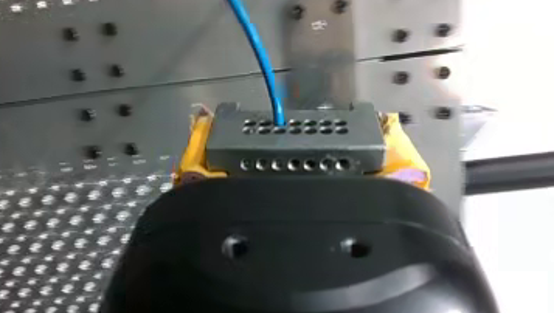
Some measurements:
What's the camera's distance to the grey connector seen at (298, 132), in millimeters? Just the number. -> 119
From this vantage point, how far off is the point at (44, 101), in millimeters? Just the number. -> 370
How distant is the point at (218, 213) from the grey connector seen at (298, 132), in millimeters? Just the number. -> 45
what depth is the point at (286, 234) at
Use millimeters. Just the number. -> 75
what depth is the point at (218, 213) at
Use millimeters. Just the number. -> 81
